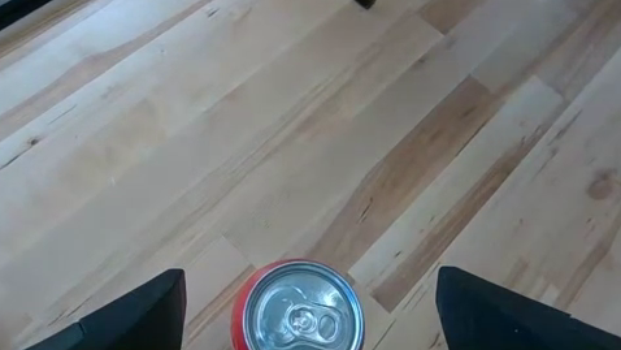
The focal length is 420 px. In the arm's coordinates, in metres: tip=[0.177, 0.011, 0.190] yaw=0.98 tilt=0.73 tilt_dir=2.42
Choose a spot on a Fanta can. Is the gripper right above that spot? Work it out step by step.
Fanta can: at (298, 325)
Spot straight below the gripper: (278, 329)
Gap right in the picture ≈ 0.009 m
Gap up in the picture ≈ 0.001 m
Picture right, in the arm's axes = (cos(yaw), sin(yaw)) = (cos(0.98), sin(0.98)) = (0.557, 0.830)
Picture up, in the arm's axes = (-sin(yaw), cos(yaw)) = (-0.830, 0.557)
Move = gap right * picture right + gap up * picture up = 0.009 * (0.557, 0.830) + 0.001 * (-0.830, 0.557) = (0.004, 0.008) m
Goal = tip + move = (0.177, 0.011) + (0.004, 0.008) = (0.181, 0.019) m
Distance to move = sqrt(0.004^2 + 0.008^2) = 0.009 m
Lined up (within 0.02 m)? 0.009 < 0.02, so yes
